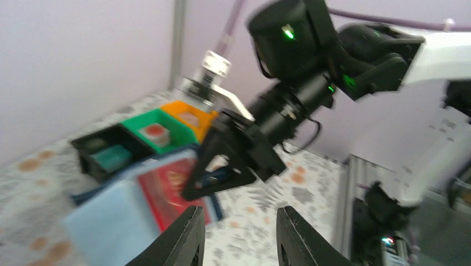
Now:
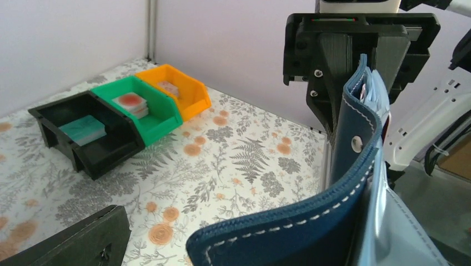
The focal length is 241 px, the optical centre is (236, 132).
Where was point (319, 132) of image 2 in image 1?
[334, 162]
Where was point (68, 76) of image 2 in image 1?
[101, 108]
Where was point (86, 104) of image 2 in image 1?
[116, 135]
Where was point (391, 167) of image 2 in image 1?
[401, 204]
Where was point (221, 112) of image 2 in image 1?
hidden
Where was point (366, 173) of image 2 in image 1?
moved
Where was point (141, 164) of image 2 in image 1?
hidden
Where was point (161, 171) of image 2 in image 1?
hidden
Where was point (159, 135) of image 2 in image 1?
hidden
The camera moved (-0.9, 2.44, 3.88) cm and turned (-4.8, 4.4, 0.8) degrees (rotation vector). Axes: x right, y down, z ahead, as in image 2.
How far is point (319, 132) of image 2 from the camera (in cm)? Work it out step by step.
In image 1: (334, 162)
Lens distortion: small
Without the rotation = (334, 162) rotated by (4.8, -4.4, -0.8) degrees = (313, 140)
Parallax in y = 140 - 132 = 8 px, too small to triangulate
Depth ≈ 80.2 cm
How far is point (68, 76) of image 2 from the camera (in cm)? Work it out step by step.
In image 1: (101, 108)
Lens distortion: small
Without the rotation = (101, 108) rotated by (4.8, -4.4, -0.8) degrees = (73, 88)
Parallax in y = 88 - 76 = 12 px
Pixels from centre = 88 - 132 = -44 px
Depth = (focal length × move down - pixels from centre × move ahead) / parallax = (241 × 2.44 - (-44) × 3.88) / 12 = (588.04 - (-170.72)) / 12 = 758.76 / 12 = 63.2 cm
